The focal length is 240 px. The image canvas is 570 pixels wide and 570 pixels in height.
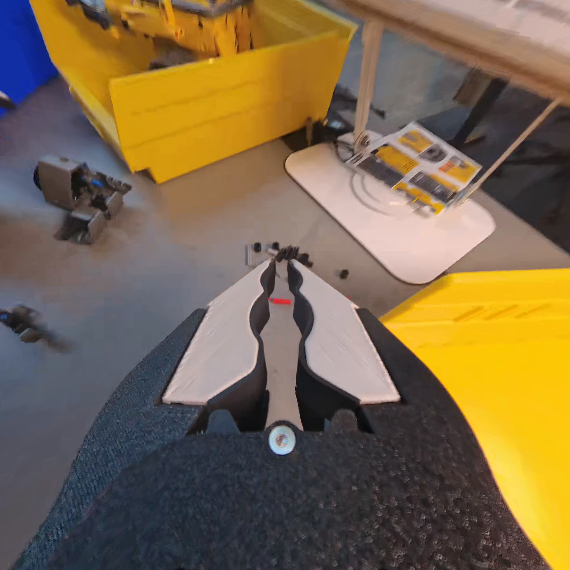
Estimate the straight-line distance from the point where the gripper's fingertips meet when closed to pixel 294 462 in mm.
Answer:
116

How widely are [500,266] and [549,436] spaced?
0.515ft

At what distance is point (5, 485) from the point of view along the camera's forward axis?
14.4cm

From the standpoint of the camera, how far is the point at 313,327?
0.283 feet

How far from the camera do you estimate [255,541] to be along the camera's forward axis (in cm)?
3.9

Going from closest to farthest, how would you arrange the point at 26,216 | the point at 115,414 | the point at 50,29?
the point at 115,414 < the point at 26,216 < the point at 50,29

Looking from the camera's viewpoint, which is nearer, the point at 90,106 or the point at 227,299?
the point at 227,299

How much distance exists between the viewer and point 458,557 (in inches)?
1.48

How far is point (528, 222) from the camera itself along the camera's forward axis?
4.245 ft

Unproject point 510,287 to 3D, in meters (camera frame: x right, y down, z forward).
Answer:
(0.117, 0.001, 0.124)

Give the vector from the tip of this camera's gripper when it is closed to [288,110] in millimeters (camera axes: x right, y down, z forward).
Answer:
(4, -207, 152)

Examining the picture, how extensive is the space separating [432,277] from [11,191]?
44.1 cm

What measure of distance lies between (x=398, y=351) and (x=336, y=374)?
0.02 meters

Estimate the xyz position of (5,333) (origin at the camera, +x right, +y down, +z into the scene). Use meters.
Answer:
(-0.216, 0.037, 0.184)

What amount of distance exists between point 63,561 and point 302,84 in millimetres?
380

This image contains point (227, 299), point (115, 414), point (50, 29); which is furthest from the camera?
point (50, 29)

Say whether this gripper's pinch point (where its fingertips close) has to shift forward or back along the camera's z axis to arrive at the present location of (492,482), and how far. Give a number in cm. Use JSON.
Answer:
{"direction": "back", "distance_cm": 10.4}

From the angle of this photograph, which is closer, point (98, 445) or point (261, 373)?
point (98, 445)

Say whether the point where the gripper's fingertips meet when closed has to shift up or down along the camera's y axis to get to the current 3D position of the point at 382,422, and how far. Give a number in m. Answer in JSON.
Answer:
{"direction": "down", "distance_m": 0.048}

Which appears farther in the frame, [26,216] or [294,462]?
[26,216]

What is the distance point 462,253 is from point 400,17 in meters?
0.21

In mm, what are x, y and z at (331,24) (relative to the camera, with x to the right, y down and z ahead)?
(56, -312, 286)

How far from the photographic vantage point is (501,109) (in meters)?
1.91

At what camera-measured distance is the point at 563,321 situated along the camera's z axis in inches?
6.75

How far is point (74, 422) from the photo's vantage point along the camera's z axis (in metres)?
0.16

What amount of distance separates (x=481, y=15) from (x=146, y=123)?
24.3cm

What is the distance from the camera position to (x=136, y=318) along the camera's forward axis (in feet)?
0.65
